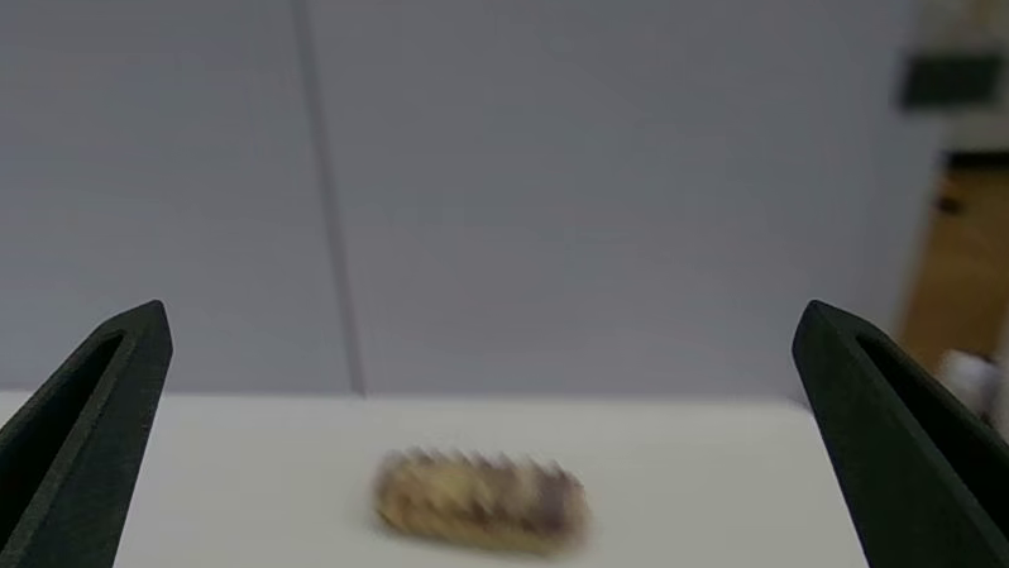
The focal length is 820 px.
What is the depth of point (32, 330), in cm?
76.5
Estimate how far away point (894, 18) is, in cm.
50.6
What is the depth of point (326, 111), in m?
0.602
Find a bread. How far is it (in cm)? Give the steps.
Position in the image: (481, 502)
Edge pixels: (374, 490), (587, 513)
Size in the image = √((587 − 374)² + (513 − 490)²) = 214 px
Physical size ≈ 15.0 cm
Distance from the camera = focal length × physical size ÷ size in the image = 820 × 15.0 ÷ 214 = 57.5 cm
